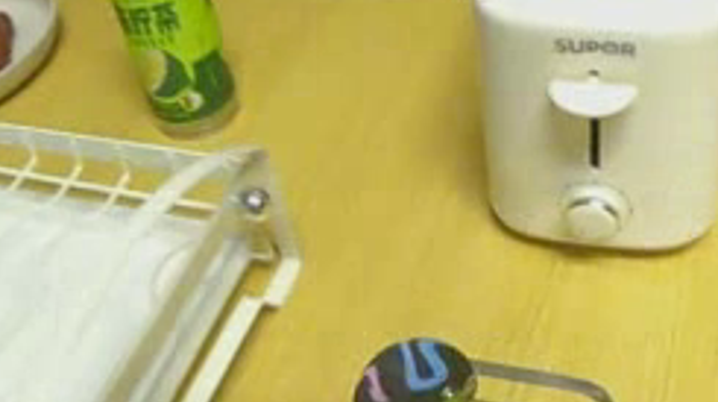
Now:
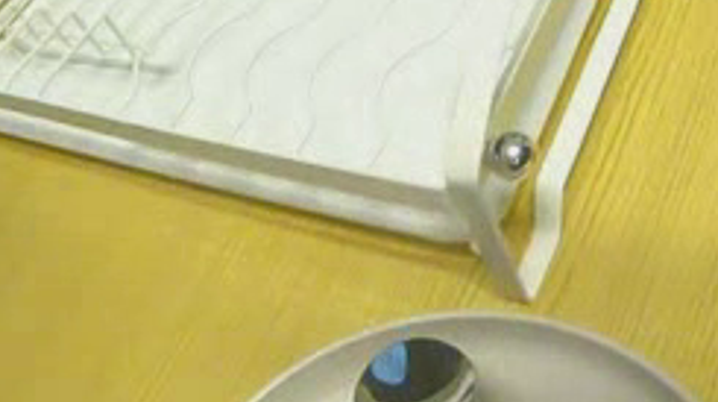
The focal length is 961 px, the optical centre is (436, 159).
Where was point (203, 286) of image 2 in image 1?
out of view
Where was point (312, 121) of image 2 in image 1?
out of view
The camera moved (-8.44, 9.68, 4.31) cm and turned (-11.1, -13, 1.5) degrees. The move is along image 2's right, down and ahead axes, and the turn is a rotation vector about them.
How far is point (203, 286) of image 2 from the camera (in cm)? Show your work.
Match in image 1: out of view, so can't triangulate
Estimated depth: about 40.5 cm
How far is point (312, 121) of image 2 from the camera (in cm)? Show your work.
Match in image 1: out of view, so can't triangulate
Estimated depth: about 43.6 cm
